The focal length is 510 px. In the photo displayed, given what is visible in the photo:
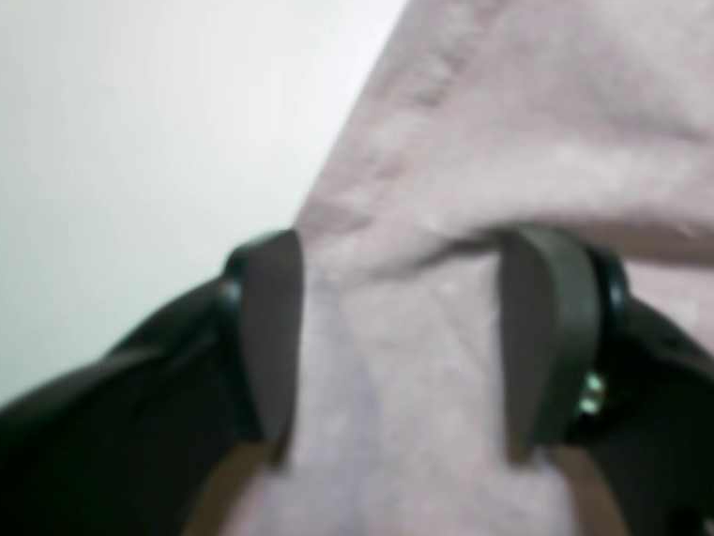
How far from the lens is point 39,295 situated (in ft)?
0.459

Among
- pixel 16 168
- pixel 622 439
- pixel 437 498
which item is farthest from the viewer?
pixel 16 168

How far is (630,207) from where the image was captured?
0.351 feet

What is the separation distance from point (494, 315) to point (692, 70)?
0.244 ft

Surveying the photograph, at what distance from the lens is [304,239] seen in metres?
0.119

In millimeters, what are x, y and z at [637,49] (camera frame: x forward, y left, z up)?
(116, -66, 51)

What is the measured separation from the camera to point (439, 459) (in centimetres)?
10.8

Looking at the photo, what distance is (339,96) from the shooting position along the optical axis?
0.132m

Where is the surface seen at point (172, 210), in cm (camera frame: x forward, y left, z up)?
(13.7, 4.6, 1.4)

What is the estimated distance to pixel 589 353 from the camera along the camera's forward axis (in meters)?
0.077

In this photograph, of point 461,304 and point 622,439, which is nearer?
point 622,439

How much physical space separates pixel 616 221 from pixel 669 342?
0.041m

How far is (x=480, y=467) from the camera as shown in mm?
106

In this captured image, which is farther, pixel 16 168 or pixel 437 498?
pixel 16 168

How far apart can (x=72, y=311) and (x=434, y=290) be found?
0.093m

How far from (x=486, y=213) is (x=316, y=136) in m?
0.048

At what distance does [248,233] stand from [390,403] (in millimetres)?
55

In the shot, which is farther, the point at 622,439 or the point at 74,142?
the point at 74,142

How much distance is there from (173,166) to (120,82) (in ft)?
0.094

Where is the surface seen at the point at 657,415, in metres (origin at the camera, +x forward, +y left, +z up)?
(0.070, -0.044, -0.022)

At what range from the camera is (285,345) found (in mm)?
106

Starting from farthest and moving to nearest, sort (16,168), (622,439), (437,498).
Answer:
(16,168), (437,498), (622,439)

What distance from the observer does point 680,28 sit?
0.116m
